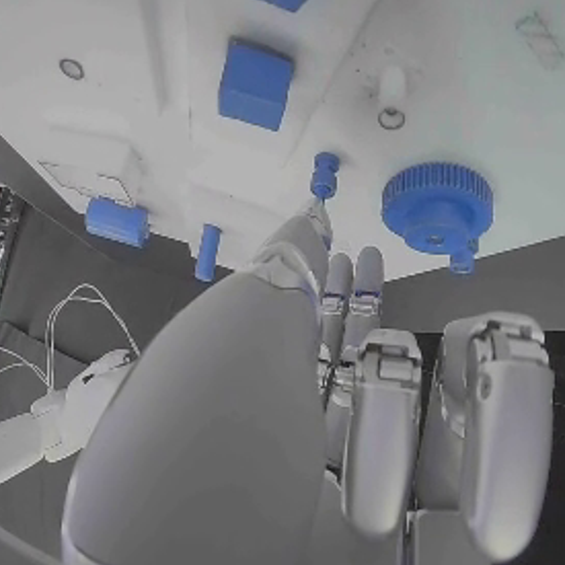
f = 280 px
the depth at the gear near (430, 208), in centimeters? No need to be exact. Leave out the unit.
13
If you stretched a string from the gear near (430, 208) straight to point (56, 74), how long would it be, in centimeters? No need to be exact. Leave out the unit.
19
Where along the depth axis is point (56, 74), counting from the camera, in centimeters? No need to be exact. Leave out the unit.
9
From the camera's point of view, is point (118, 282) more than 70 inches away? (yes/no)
no
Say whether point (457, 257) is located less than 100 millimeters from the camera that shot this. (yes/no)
no
